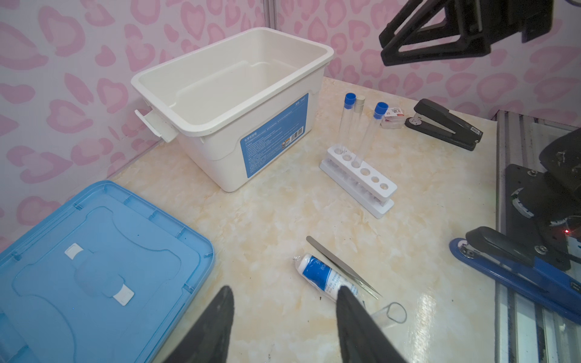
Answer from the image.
### Find the distance between the white five-hole rack at (357, 182) and the camera. (in centimetres)
About 37.8 cm.

### Give me the depth of the metal tweezers at (343, 268). (in centimetres)
About 31.4 cm.

### How far away from the viewer does point (444, 336) sit? (in centimetres)
About 26.6 cm.

### What distance separates point (160, 121) from the camera? (in centimetres)
About 33.6 cm.

### Which is the far one, point (235, 266) or point (357, 196)?
Point (357, 196).

